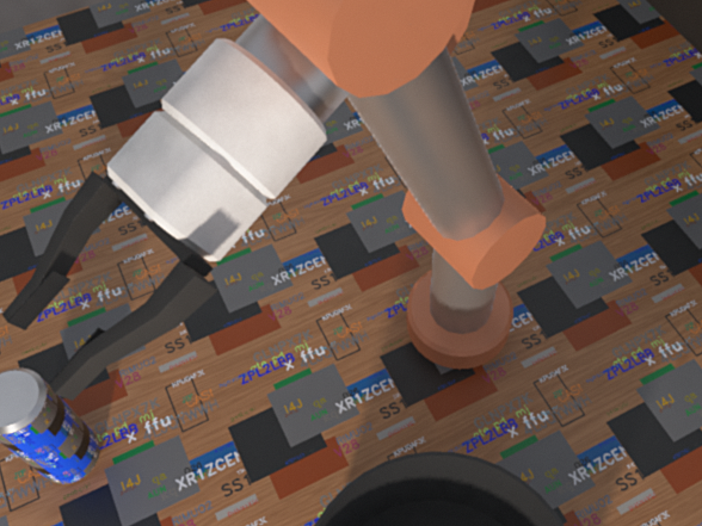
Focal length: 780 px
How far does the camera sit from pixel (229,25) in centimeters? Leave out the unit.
100.3
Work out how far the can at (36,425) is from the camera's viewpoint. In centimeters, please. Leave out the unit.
59.6
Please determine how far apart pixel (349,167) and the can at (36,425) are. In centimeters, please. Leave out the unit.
42.7
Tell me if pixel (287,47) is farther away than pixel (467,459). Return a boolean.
false
